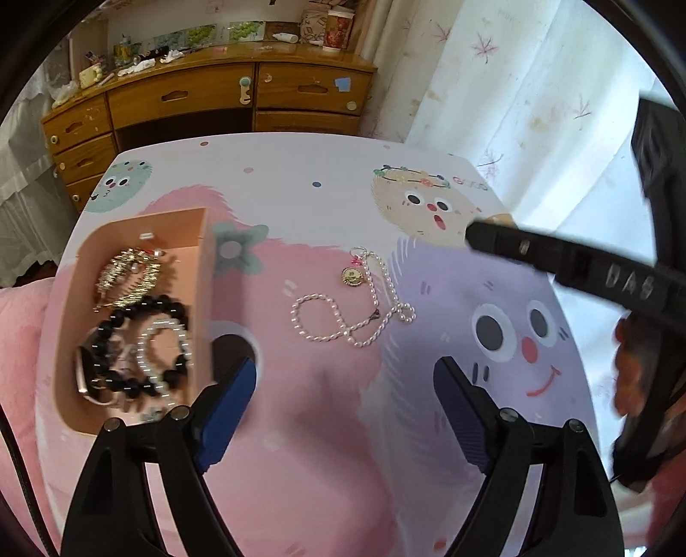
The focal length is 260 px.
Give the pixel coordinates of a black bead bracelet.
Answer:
[172,306]

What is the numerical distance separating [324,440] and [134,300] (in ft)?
0.593

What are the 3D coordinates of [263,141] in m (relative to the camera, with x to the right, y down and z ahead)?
(-0.116, -0.221, 0.335)

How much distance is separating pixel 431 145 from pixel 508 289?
0.361 meters

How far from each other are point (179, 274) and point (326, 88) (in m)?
0.708

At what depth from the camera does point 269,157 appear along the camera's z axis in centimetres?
31.4

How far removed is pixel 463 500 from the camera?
151mm

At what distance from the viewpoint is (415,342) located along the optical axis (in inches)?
8.64

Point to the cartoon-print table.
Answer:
[300, 180]

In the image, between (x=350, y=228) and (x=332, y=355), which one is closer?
(x=332, y=355)

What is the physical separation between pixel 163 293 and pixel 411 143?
543 mm

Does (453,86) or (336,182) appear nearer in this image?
(336,182)

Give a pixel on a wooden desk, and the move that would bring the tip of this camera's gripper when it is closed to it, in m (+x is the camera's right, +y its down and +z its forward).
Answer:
(240, 94), offset (-0.289, -0.595, 0.431)

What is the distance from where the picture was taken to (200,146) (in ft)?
1.010

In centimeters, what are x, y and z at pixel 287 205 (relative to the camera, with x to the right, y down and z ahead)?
(-5.9, -9.2, 27.2)

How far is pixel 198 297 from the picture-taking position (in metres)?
0.158

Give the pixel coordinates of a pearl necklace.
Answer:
(359, 343)

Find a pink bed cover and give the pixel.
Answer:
(17, 343)

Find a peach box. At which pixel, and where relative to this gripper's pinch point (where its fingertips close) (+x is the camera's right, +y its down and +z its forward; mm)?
(189,232), offset (-135, -87, 71)

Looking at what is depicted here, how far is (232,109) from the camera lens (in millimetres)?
596

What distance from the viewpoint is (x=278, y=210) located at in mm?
266

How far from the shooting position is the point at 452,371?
0.311 feet

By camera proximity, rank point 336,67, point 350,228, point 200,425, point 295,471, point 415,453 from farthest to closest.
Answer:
point 336,67 → point 350,228 → point 415,453 → point 295,471 → point 200,425
